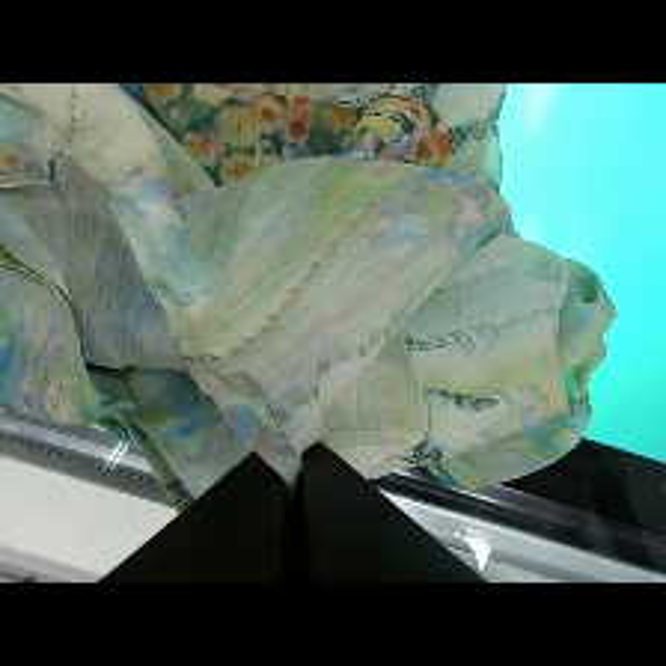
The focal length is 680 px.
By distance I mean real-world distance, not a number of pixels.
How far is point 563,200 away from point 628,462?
0.147m

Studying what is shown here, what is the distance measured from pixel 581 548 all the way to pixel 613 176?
20.2 cm

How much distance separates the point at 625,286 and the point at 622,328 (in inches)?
0.83

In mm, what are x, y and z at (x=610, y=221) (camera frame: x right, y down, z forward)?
(153, -69, 326)

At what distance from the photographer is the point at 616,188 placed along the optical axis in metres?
0.321

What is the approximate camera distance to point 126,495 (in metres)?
0.409

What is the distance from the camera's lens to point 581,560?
0.385m

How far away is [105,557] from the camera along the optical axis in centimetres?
42.2

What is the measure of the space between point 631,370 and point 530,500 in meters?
0.090

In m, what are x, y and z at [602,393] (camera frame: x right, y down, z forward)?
(0.161, 0.014, 0.352)

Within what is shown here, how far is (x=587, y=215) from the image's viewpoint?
0.326m

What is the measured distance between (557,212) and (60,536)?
33.6 cm

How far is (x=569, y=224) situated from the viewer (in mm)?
328

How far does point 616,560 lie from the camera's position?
0.384 meters

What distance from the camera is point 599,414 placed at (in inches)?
14.04

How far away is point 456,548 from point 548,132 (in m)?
0.226

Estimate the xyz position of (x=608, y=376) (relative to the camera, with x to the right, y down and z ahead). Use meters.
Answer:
(0.162, 0.004, 0.349)

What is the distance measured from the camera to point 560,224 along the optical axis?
12.90 inches
